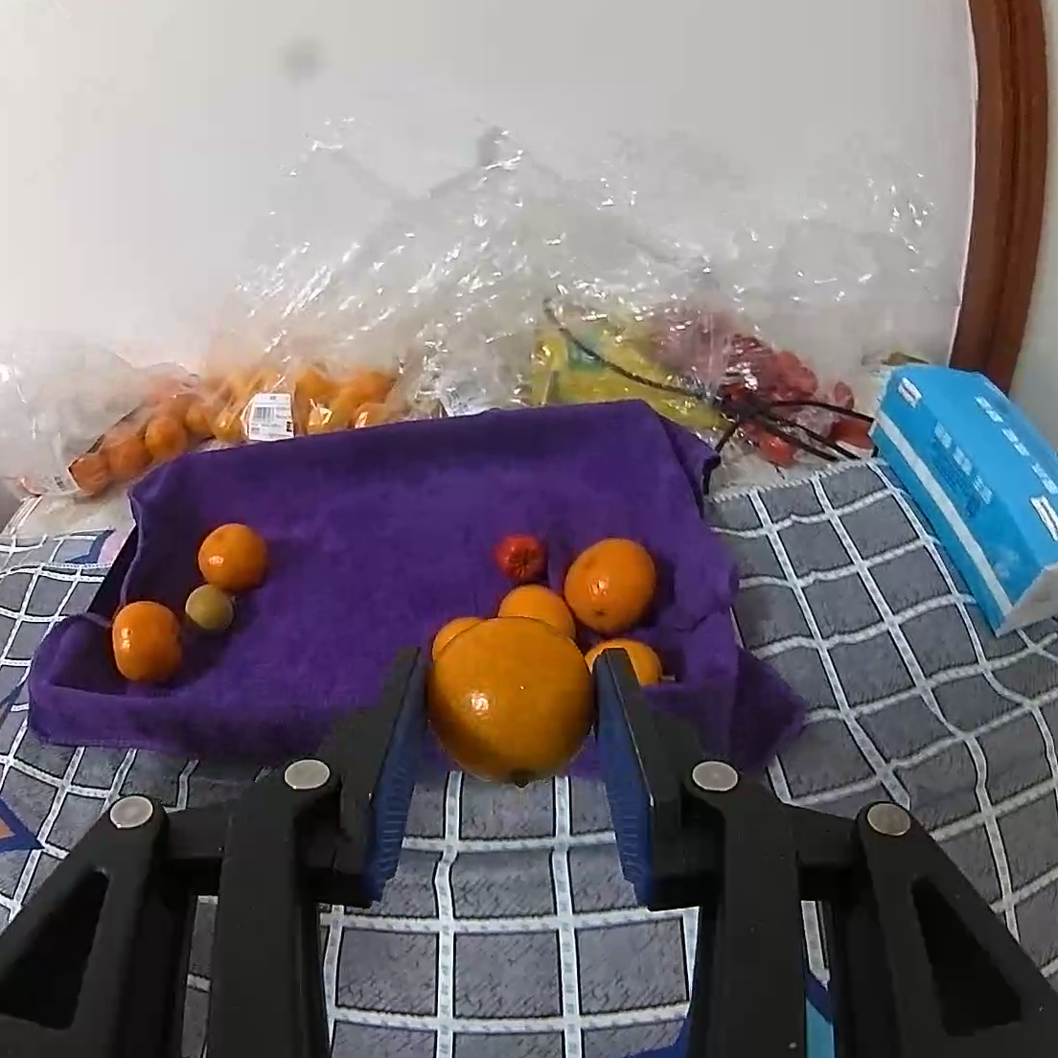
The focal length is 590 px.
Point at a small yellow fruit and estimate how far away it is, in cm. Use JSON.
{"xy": [209, 608], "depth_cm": 27.8}
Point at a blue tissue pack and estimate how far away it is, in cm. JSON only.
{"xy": [1018, 525], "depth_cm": 19.8}
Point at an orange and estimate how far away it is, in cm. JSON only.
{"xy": [507, 694], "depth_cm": 10.3}
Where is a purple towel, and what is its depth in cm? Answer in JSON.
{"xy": [379, 525], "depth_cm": 34.1}
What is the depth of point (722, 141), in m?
0.37
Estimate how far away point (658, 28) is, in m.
0.32
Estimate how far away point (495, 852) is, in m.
0.19
